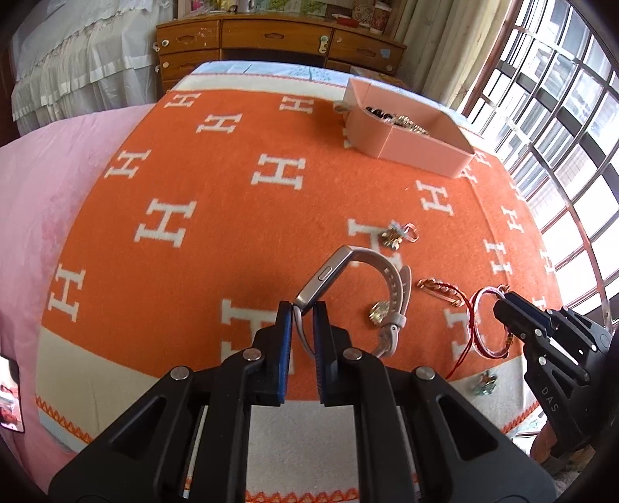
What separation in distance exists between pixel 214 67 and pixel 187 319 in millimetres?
481

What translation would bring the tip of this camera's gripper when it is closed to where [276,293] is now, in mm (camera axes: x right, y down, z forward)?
(-18, -1, 28)

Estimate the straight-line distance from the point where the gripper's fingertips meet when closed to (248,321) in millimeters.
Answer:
41

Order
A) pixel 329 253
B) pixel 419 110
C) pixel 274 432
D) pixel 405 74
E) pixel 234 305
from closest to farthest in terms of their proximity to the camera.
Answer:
pixel 274 432, pixel 234 305, pixel 329 253, pixel 419 110, pixel 405 74

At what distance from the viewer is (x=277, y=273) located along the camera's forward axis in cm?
16.6

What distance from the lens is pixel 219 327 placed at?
0.459ft

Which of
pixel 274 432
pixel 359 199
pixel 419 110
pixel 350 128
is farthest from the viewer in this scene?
pixel 419 110

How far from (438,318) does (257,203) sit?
17.8cm

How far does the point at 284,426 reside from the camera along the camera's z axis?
0.113m

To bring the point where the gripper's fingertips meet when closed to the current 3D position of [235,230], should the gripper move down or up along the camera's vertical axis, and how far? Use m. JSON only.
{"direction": "up", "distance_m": 0.045}

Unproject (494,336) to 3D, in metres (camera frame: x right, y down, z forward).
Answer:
(0.184, 0.089, 0.160)

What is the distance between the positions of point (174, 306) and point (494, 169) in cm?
52.7

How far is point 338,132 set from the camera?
27.1 centimetres

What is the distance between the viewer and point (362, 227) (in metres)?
0.198

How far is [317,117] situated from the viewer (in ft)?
0.930

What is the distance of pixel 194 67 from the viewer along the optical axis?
847mm

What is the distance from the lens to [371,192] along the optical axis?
0.223 meters

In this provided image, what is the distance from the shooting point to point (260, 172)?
21.4 centimetres

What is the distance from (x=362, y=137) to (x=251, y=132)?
12.6cm

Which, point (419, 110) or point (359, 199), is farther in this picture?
point (419, 110)

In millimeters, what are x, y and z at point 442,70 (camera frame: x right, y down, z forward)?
(475, -590, 543)

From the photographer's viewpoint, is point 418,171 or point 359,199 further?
point 418,171

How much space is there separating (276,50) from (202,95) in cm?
85.9

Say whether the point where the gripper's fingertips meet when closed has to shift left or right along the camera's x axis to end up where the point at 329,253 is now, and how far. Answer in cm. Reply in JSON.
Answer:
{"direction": "right", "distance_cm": 2.0}

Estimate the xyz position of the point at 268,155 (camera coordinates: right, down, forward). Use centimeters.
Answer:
(-3.5, -8.9, 22.8)

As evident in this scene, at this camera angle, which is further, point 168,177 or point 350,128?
point 350,128

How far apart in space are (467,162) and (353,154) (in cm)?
15.8
